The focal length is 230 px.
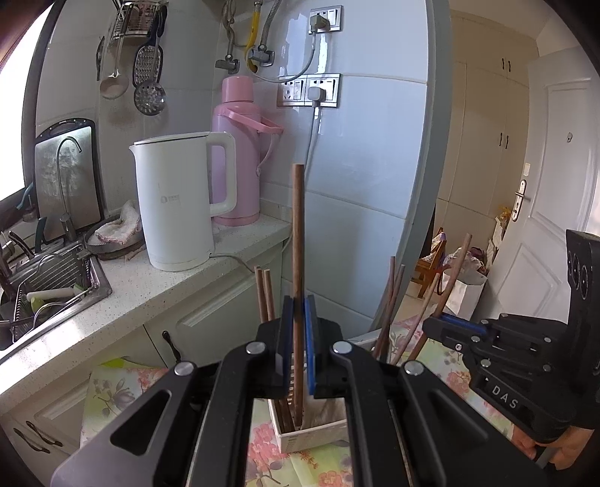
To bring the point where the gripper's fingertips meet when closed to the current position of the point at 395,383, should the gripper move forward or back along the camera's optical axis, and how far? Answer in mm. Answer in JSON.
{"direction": "back", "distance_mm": 64}

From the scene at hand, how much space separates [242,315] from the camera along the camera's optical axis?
61.9cm

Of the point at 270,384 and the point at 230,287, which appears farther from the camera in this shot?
the point at 230,287

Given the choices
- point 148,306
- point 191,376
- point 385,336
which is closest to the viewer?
point 191,376

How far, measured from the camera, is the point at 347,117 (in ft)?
1.482

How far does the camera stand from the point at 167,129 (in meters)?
0.563

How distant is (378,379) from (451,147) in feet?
7.444

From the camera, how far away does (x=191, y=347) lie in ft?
1.560

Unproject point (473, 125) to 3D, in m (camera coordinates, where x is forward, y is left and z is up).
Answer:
(1.410, -1.555, 1.085)

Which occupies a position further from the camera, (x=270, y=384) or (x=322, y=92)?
(x=322, y=92)

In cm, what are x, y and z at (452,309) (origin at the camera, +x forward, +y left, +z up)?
(137.3, -111.9, -46.1)

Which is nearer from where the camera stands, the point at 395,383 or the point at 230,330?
the point at 395,383

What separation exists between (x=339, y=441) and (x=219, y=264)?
0.388 metres

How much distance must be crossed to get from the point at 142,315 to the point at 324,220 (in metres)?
0.468

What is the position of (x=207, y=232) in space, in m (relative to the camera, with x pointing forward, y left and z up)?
(0.435, 0.182, 0.028)

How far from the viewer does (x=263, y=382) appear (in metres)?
0.068

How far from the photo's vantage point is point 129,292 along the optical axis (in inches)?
13.01

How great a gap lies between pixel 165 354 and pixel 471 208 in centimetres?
239.6

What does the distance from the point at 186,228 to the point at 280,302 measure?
1.612 ft

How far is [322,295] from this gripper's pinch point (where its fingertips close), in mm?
572

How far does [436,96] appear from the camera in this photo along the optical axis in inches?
17.81

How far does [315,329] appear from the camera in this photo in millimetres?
92

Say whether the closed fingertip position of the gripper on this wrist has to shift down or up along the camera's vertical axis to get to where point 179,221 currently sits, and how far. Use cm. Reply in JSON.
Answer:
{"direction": "up", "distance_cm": 7.8}

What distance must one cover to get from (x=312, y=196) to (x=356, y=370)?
54.1 centimetres

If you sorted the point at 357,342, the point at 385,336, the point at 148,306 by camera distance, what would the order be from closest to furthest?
the point at 385,336
the point at 148,306
the point at 357,342

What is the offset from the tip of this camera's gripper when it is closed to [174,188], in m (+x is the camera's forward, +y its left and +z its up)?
(0.208, 0.208, 0.133)

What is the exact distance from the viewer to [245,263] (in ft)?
1.657
